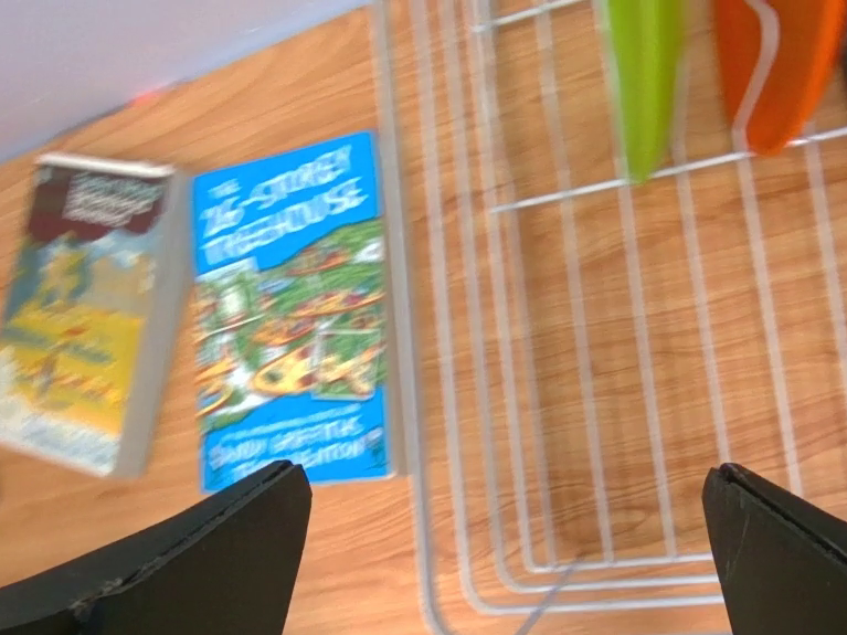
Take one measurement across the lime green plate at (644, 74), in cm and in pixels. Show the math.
Actual span ≈ 2.5 cm
Edge pixels: (613, 92), (675, 92)
Apparent span = 675 − 613 = 62 px
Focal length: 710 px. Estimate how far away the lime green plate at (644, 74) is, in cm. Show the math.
Depth = focal length × actual span ÷ apparent span = 710 × 2.5 ÷ 62 = 28.6 cm
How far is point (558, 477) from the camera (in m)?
0.38
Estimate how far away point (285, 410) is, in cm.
40.8
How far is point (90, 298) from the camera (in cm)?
45.6
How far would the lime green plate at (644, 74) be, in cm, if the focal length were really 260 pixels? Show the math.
Depth = focal length × actual span ÷ apparent span = 260 × 2.5 ÷ 62 = 10.5 cm
